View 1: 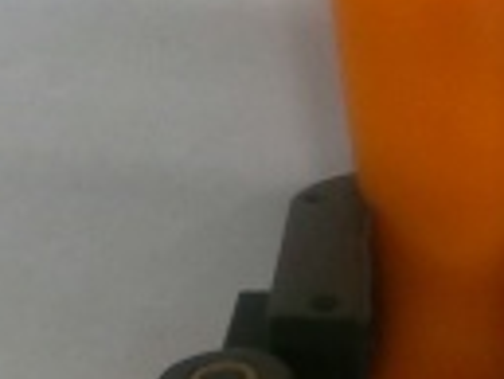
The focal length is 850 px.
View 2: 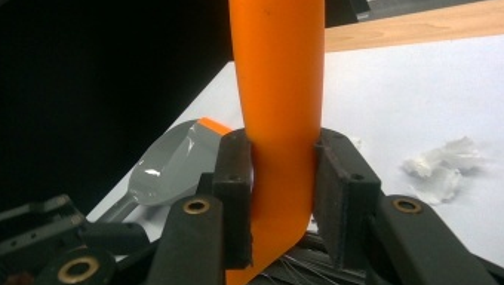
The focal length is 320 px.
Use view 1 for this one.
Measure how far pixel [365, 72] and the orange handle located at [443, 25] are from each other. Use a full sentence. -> As the crow flies, pixel [365, 72] to the orange handle located at [443, 25] is 0.9 cm.
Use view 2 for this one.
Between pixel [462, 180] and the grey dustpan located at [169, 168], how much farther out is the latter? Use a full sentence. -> The distance from the camera to the grey dustpan located at [169, 168] exceeds that to pixel [462, 180] by 24.6 cm.
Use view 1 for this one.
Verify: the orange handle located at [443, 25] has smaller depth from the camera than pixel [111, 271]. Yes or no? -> Yes
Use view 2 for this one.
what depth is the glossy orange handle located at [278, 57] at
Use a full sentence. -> The range from the camera to the glossy orange handle located at [278, 57] is 8.1 cm.
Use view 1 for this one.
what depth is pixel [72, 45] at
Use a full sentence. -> From where the picture was taken, pixel [72, 45] is about 10.9 cm away.
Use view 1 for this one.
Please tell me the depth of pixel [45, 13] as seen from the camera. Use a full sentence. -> The estimated depth of pixel [45, 13] from the camera is 10.9 cm.
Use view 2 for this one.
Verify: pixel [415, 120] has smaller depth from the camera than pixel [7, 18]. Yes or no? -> Yes
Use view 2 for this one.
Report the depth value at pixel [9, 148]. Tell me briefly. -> The camera depth at pixel [9, 148] is 58.5 cm.
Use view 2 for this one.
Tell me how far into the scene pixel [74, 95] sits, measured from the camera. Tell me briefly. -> Along the camera's viewing axis, pixel [74, 95] is 64.7 cm out.
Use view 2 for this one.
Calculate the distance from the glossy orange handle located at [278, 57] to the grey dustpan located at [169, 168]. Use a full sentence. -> The distance from the glossy orange handle located at [278, 57] to the grey dustpan located at [169, 168] is 40.7 cm.
